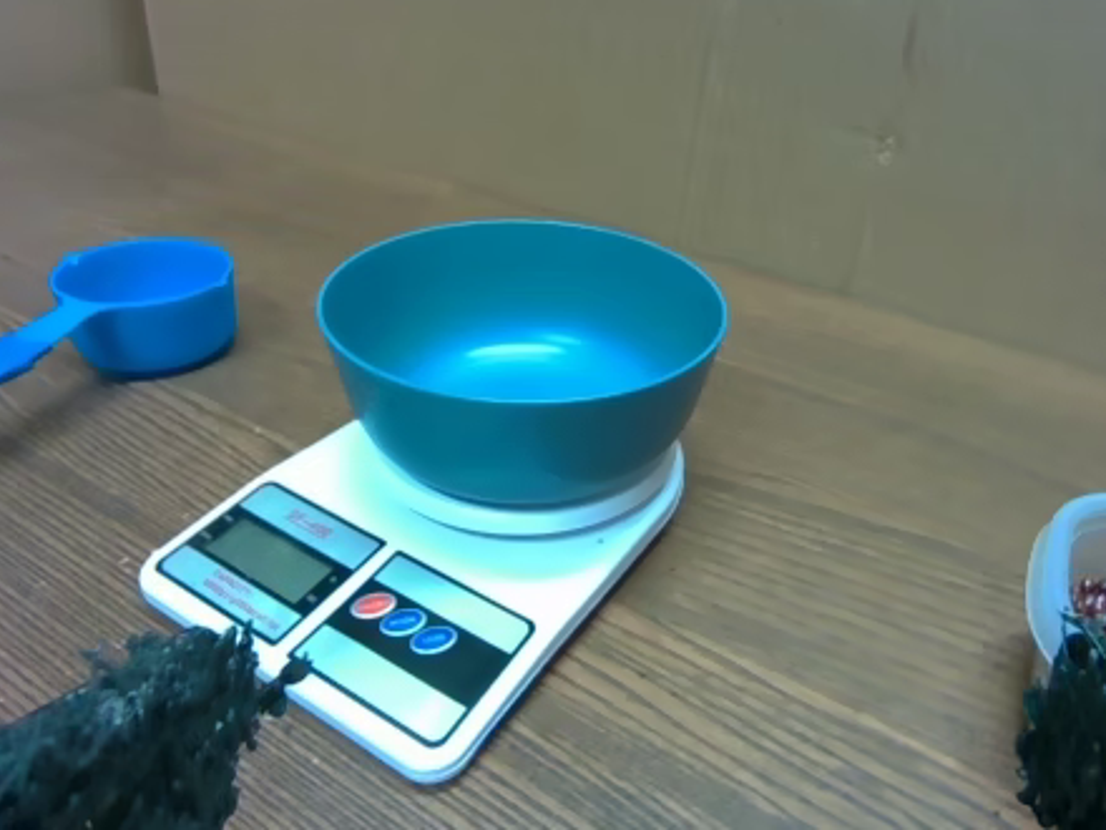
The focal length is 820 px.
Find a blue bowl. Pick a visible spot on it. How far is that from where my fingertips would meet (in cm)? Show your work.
Where the fingertips would meet: at (652, 673), depth ≈ 9.5 cm
Blue bowl: at (524, 330), depth ≈ 42.0 cm
Forward = object depth − fingertip depth = 42.0 − 9.5 = 32.5 cm
Right of the fingertips ≈ -6.7 cm
Down from the fingertips ≈ -5.7 cm
Total distance = √(forward² + right² + down²) = √(32.5² + (-6.7)² + (-5.7)²) = 33.7 cm
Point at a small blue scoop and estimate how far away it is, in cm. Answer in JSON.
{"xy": [167, 310], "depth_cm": 42.4}
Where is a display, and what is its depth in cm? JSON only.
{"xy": [250, 549], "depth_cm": 31.6}
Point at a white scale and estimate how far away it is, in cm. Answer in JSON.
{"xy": [428, 592], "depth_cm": 30.5}
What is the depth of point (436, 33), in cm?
72.2
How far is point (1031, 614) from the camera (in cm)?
26.4
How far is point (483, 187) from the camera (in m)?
0.759
